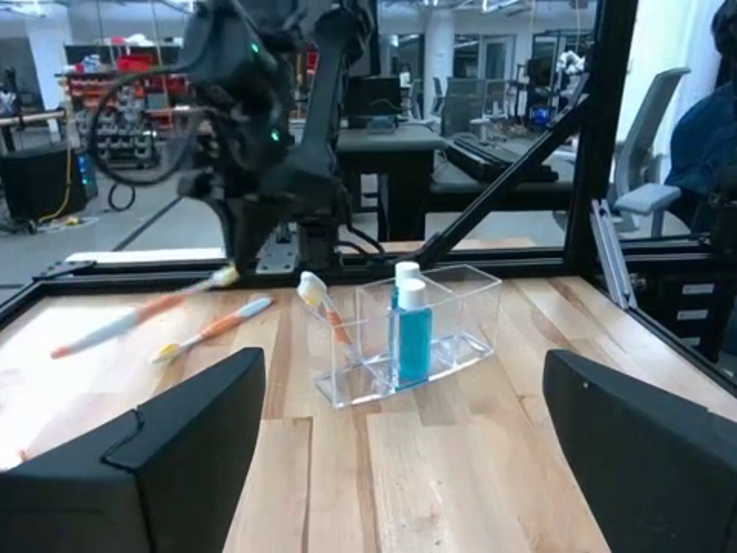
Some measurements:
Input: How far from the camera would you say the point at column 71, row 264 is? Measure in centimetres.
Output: The depth is 69.8 cm.
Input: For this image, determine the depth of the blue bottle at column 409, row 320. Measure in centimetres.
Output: Depth: 41.1 cm.
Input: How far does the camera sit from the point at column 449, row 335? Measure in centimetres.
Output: Its depth is about 49.7 cm.
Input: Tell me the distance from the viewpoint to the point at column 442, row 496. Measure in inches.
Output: About 12.9 in from the camera.
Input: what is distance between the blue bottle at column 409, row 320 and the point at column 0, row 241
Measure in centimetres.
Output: 417.5 cm
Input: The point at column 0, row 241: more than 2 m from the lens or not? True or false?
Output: true
